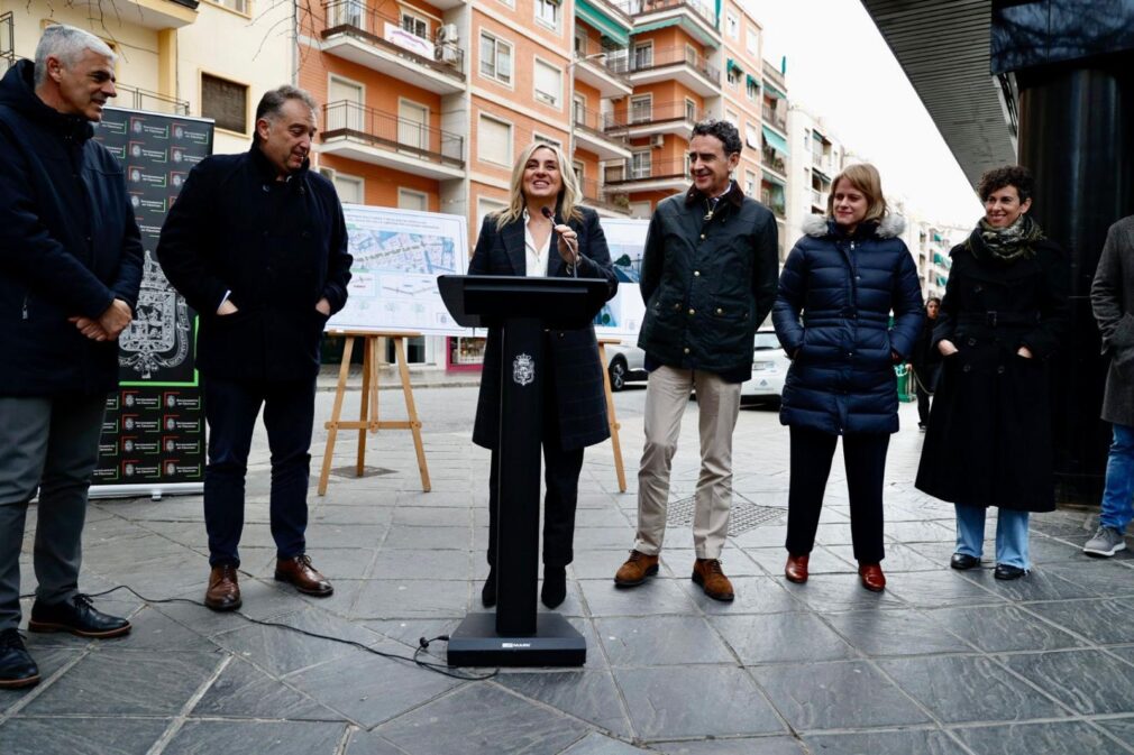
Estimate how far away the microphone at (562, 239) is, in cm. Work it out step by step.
Edge pixels: (546, 206), (578, 276)
Actual size across the view: about 30.0 cm
Size in the image = sqrt((578 - 546)^2 + (276 - 206)^2) = 77 px
Focal length: about 810 px
Depth = focal length * actual size / size in the image = 810 * 30.0 / 77 = 315.6 cm
